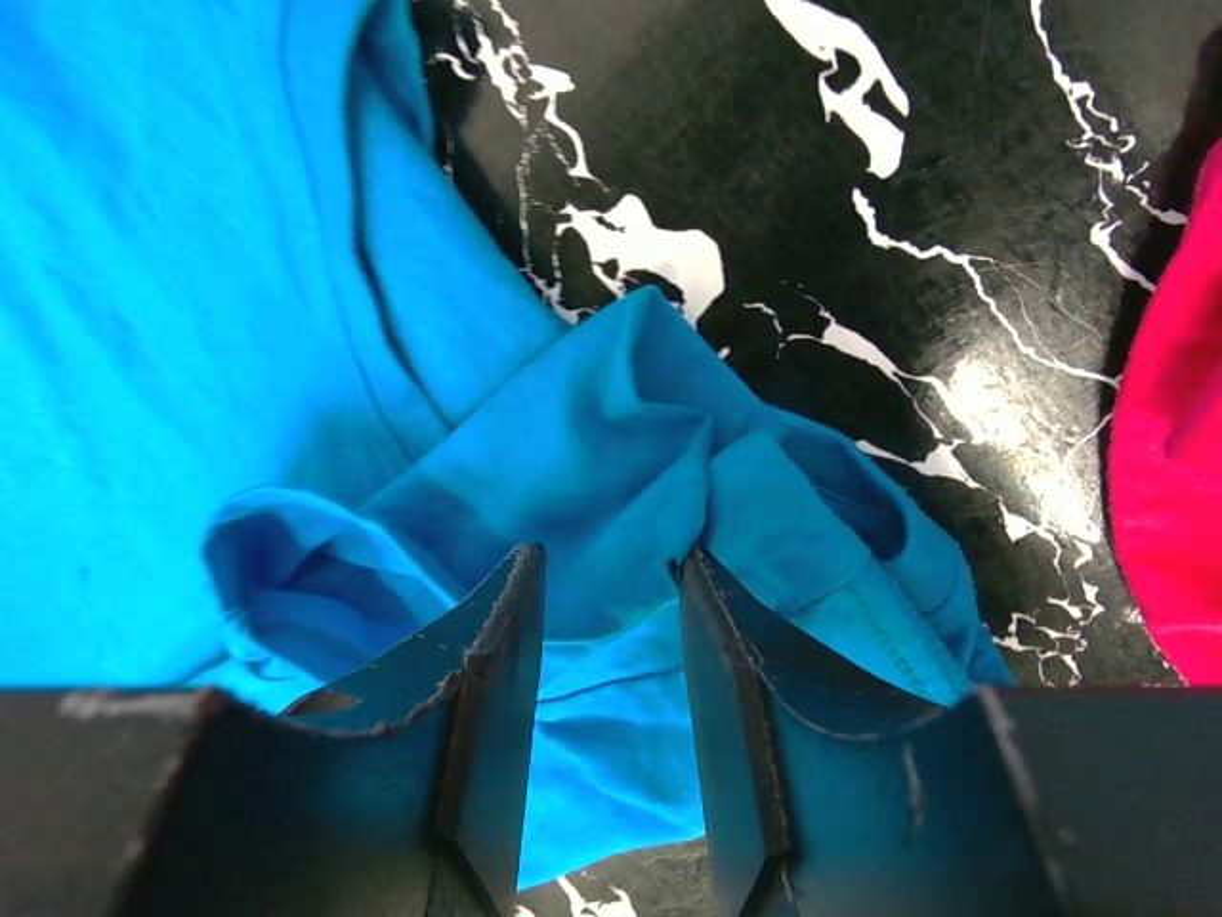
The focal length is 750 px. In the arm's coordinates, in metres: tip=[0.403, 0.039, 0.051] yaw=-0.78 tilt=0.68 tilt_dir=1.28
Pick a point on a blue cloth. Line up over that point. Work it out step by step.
Blue cloth: at (281, 363)
Spot straight below the gripper: (638, 534)
Offset right in the picture ≈ -0.109 m
Offset up in the picture ≈ 0.032 m
Picture right, in the arm's axes = (cos(yaw), sin(yaw)) = (cos(-0.78), sin(-0.78)) = (0.711, -0.703)
Picture up, in the arm's axes = (-sin(yaw), cos(yaw)) = (0.703, 0.711)
Move = offset right × picture right + offset up × picture up = -0.109 × (0.711, -0.703) + 0.032 × (0.703, 0.711) = (-0.055, 0.099) m
Goal = tip + move = (0.403, 0.039) + (-0.055, 0.099) = (0.348, 0.138) m
Length of the move = √((-0.055)² + 0.099²) = 0.113 m
Lined up before the move (within 0.02 m)? 0.113 ≥ 0.02, so no
